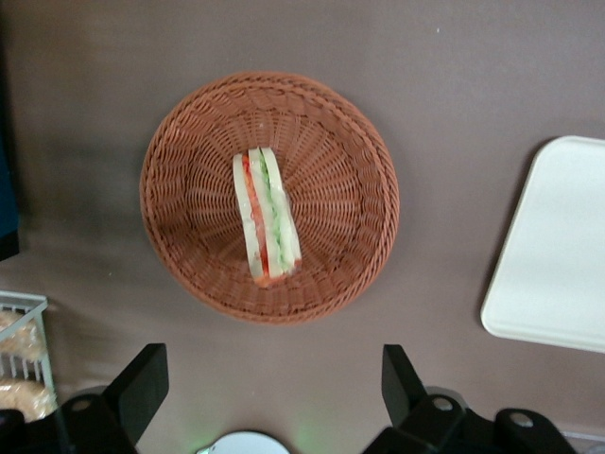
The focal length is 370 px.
[request] Out of pixel <143, 302> and pixel <317, 297>, which is closer in?
[reply] pixel <317, 297>
[request] Out of pixel <198, 290> and pixel <102, 419>, which is closer in?
[reply] pixel <102, 419>
[request] Out of pixel <568, 270> and pixel <189, 425>, which is closer in?
[reply] pixel <568, 270>
[request] For this image, determine the depth of pixel <319, 85>. Use mm.
[reply] roughly 363 mm
